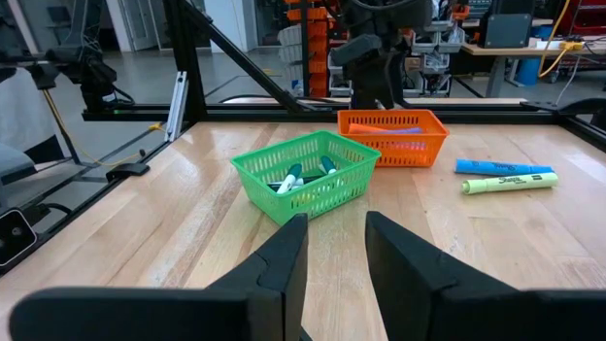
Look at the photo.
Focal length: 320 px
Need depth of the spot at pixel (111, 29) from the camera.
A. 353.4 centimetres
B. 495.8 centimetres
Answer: B.
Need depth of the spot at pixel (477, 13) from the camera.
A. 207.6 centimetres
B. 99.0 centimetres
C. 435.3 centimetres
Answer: A.
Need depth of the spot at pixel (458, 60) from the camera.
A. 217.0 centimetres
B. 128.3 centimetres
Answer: A.
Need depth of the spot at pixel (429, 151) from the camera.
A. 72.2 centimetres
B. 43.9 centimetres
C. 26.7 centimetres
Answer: B.
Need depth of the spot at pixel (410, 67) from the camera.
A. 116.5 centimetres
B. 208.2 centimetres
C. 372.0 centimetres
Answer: B.
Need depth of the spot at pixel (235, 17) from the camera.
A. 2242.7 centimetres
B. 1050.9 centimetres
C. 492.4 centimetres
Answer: C.
